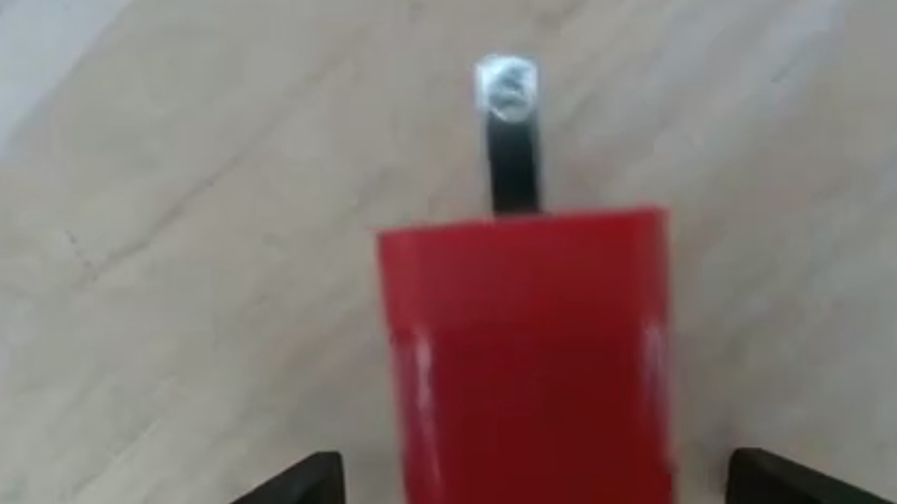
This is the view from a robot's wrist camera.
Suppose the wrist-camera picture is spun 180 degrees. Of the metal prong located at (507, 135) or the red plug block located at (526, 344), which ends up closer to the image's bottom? the metal prong
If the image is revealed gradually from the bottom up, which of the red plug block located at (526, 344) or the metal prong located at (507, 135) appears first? the red plug block
